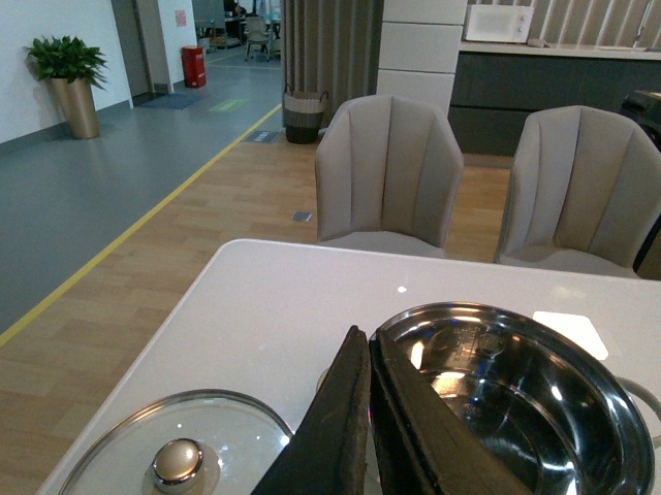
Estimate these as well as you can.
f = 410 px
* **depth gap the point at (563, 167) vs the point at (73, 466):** 3.0 feet
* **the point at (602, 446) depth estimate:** 1.2 feet
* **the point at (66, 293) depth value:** 6.5 feet
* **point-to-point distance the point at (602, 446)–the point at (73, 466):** 1.7 feet
